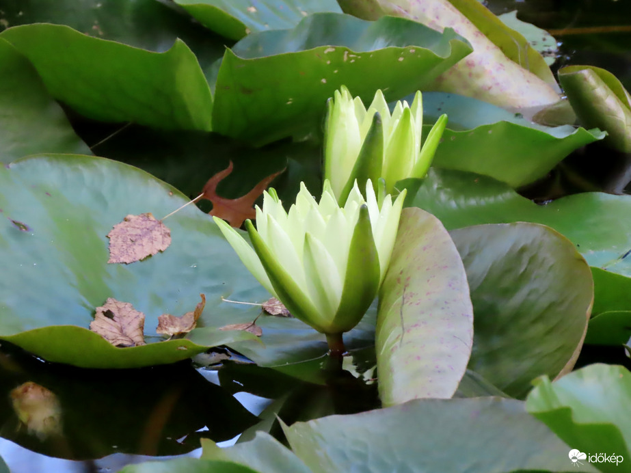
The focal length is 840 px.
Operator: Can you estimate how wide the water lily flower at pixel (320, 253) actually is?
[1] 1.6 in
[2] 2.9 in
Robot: [2]
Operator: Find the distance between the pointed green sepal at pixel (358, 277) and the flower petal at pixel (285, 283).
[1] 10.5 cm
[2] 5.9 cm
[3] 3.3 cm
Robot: [3]
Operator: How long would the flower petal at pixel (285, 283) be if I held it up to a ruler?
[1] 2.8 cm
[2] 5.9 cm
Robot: [2]
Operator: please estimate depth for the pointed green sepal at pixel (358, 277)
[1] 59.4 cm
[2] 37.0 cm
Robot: [2]
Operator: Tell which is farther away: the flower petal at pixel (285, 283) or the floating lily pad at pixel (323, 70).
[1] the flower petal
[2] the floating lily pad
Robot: [2]
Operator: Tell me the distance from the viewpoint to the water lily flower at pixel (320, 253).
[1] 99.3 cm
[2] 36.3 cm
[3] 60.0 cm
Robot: [2]
